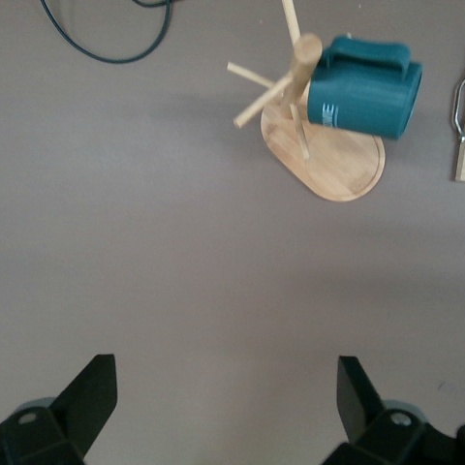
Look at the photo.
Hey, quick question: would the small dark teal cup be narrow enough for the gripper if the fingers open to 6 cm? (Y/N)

N

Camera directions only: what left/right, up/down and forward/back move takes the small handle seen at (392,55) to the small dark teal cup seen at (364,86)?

1.7 cm to the left, then 1.7 cm down, then 2.8 cm forward

